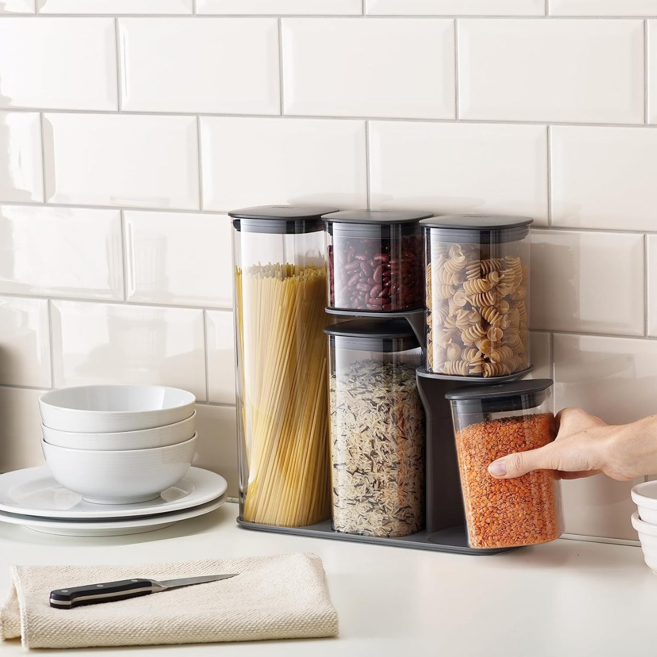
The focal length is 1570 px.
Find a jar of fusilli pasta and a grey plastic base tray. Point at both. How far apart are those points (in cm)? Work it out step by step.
Jar of fusilli pasta: at (476, 295), depth ≈ 150.2 cm
Grey plastic base tray: at (413, 541), depth ≈ 157.4 cm
Gap in the image plane ≈ 25.2 cm
Depth gap = 157.4 − 150.2 = 7.2 cm
Total distance = √(gap in the image plane² + depth gap²) = √(25.2² + 7.2²) = 26.2 cm
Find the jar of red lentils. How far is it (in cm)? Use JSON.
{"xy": [496, 440], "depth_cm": 150.4}
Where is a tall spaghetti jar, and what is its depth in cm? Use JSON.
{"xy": [280, 363], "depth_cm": 160.7}
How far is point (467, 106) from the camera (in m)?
1.600
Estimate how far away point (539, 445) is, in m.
1.510
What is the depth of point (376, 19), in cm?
162.6
